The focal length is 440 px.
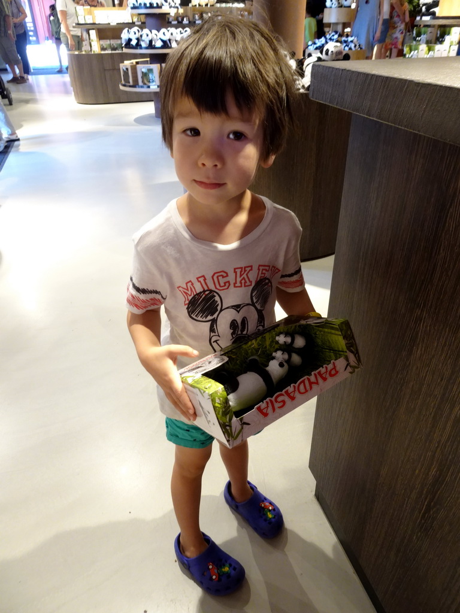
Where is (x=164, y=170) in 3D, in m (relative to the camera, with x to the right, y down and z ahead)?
(-0.47, -0.98, 3.21)

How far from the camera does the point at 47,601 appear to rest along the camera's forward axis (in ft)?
2.68

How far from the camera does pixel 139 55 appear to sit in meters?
5.70

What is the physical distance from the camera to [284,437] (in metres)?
1.14

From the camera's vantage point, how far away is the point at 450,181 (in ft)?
1.52

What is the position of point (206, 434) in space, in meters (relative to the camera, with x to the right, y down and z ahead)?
(-0.04, 0.20, 0.71)

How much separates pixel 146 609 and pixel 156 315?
553 mm

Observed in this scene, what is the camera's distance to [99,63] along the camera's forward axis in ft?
17.8

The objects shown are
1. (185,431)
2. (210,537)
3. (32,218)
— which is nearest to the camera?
(185,431)

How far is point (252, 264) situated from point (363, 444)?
0.36m

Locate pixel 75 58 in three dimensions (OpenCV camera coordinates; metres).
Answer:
(-1.88, -3.01, 5.40)

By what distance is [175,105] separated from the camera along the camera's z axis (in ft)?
1.72

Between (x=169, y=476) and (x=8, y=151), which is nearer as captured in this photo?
(x=169, y=476)

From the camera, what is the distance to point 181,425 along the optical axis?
0.71 meters

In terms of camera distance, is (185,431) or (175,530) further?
(175,530)

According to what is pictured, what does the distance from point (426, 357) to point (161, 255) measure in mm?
360

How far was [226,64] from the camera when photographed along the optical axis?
490 millimetres

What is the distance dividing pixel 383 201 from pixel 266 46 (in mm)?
241

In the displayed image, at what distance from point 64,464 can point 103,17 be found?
6.02 m

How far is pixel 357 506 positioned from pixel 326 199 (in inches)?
53.3

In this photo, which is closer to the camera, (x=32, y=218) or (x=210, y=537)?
(x=210, y=537)

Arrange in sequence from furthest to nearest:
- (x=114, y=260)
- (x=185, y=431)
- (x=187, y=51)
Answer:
1. (x=114, y=260)
2. (x=185, y=431)
3. (x=187, y=51)

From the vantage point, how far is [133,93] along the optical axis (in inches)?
233
